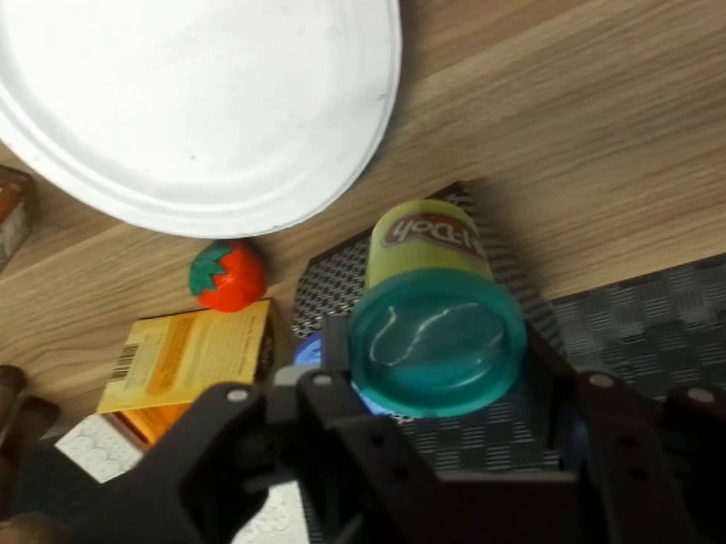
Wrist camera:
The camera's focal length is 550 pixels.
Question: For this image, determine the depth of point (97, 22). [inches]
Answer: 10.0 inches

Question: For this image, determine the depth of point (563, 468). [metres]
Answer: 0.128 metres

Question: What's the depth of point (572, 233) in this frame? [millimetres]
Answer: 328 millimetres

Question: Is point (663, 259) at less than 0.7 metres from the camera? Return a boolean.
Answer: true

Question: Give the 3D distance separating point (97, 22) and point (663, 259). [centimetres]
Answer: 33.1 centimetres

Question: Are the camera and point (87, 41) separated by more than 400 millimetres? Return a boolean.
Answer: false

